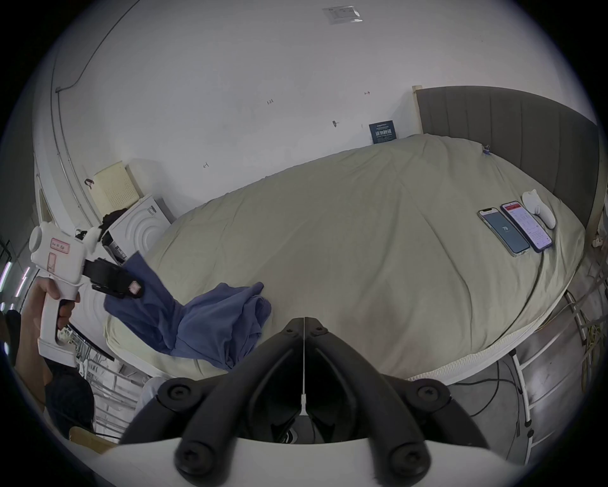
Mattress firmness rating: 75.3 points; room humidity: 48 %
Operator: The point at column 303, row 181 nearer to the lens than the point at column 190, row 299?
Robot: Nope
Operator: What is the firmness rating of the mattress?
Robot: 75.3 points
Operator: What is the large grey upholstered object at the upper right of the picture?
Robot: A headboard
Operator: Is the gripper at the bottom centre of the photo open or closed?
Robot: The gripper is closed, with its tips together.
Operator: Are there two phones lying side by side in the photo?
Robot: Yes, there are.
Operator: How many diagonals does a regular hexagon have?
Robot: Nine diagonals
